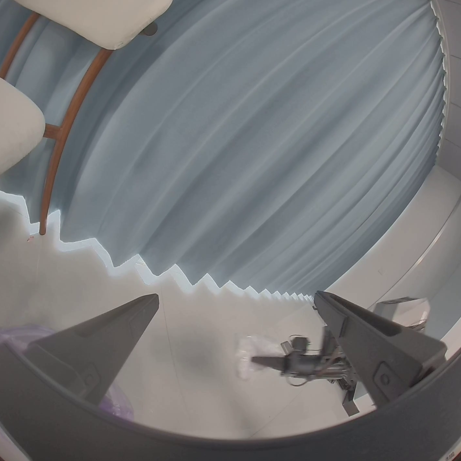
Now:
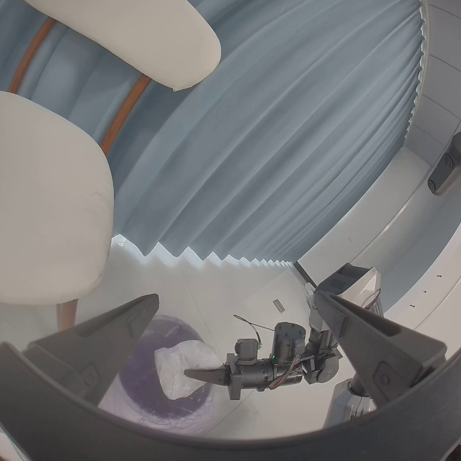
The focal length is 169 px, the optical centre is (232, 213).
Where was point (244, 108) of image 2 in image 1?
[229, 85]
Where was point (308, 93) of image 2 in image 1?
[318, 75]
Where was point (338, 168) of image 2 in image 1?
[367, 181]
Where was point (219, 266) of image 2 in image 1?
[217, 295]
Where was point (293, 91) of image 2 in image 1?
[299, 74]
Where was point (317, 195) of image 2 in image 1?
[343, 215]
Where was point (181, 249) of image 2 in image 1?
[165, 266]
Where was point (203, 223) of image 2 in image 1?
[186, 236]
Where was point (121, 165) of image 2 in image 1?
[86, 154]
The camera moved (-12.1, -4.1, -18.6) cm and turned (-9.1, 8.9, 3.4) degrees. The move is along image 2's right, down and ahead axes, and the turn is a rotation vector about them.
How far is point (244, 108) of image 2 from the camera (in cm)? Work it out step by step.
Match in image 1: (229, 85)
Lens distortion: too large to triangulate
Depth by eye ≈ 49.8 cm
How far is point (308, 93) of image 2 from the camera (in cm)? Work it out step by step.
Match in image 1: (318, 75)
Lens distortion: too large to triangulate
Depth by eye ≈ 57.1 cm
